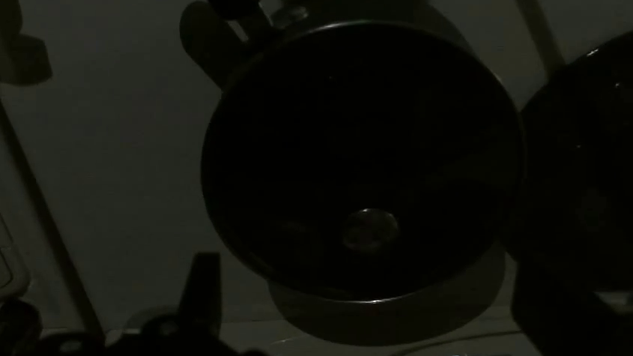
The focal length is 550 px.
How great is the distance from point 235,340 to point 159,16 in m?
0.32

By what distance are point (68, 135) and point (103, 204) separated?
0.07m

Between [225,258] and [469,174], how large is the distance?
27.1 cm

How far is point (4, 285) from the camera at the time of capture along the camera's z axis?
51.9 cm

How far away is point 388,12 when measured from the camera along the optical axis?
1.000 ft

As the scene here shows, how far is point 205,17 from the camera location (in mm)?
400

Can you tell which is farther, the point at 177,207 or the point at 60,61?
the point at 177,207

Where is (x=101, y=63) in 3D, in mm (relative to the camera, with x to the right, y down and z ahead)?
(-166, -89, 417)

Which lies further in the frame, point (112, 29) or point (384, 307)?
point (384, 307)

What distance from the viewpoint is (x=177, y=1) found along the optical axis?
0.39 metres

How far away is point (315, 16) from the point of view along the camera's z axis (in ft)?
1.00

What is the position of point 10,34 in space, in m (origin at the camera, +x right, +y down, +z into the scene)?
(-0.232, -0.109, 0.405)

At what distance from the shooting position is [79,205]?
0.48m

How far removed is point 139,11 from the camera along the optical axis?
39.7 cm

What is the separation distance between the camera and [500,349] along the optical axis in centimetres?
51.5

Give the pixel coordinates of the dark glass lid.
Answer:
(354, 120)

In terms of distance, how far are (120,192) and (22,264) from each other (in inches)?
5.39

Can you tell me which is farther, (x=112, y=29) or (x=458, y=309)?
(x=458, y=309)
